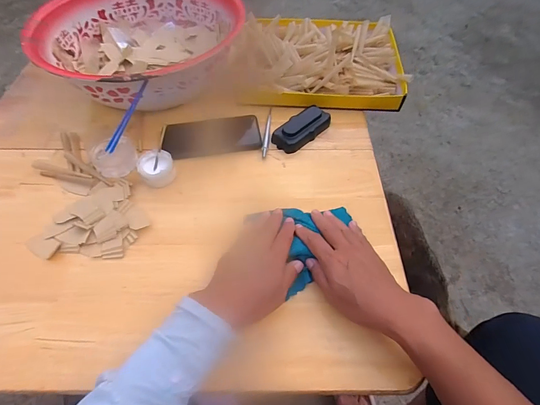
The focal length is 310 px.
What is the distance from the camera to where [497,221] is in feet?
3.428

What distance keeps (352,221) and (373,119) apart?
1.025 metres

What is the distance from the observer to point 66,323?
1.181 ft

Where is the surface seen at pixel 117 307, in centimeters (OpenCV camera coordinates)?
(-17.9, 12.3, 36.6)

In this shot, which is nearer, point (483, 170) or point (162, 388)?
point (162, 388)

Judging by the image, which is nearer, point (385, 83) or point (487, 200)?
point (385, 83)

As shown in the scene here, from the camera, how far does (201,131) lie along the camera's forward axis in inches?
21.47

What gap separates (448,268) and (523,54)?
1.205 metres

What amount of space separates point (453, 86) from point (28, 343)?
1706mm

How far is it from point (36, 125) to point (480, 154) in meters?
1.381

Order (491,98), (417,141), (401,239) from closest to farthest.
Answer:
(401,239), (417,141), (491,98)

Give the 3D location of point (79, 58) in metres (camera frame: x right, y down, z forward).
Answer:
(-0.359, -0.273, 0.590)

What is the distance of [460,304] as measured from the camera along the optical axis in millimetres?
907

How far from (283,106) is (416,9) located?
5.941 ft

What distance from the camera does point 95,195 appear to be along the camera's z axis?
0.450 meters

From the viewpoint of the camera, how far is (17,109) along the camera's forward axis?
55.3 centimetres

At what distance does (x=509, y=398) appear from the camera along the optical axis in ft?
0.892

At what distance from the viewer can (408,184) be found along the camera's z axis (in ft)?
3.770

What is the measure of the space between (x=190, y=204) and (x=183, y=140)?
0.149 metres

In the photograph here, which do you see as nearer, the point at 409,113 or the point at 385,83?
the point at 385,83

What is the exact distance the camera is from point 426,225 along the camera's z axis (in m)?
1.061

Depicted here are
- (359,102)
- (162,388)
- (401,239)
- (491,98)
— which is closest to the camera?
(162,388)

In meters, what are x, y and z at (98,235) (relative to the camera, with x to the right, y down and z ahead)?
(-0.228, 0.044, 0.413)
